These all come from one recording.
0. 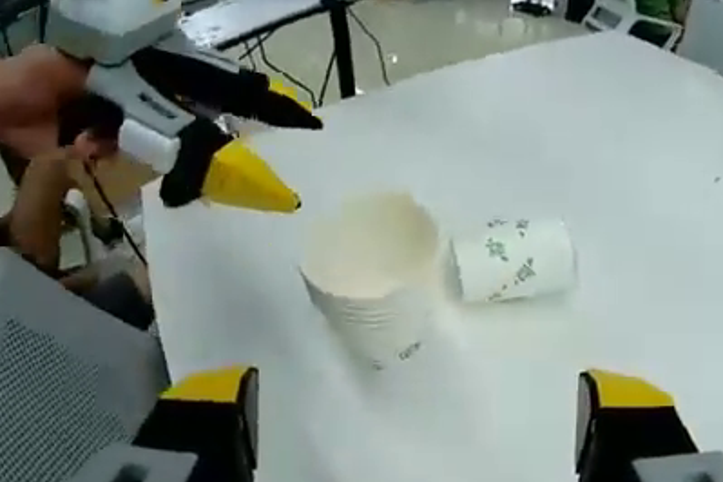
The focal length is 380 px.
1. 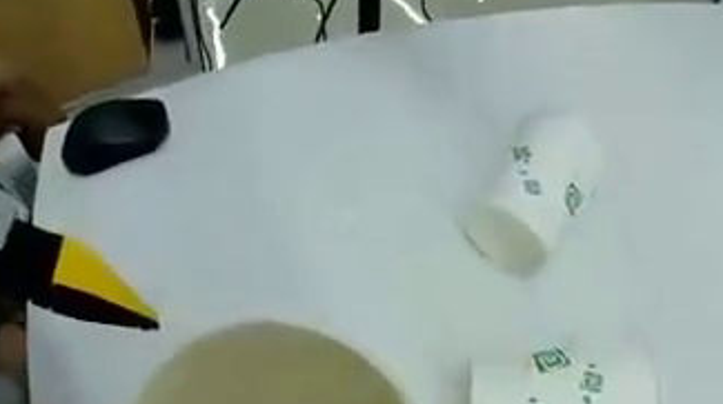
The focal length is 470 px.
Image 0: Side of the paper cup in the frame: right.
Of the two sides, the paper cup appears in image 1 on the right.
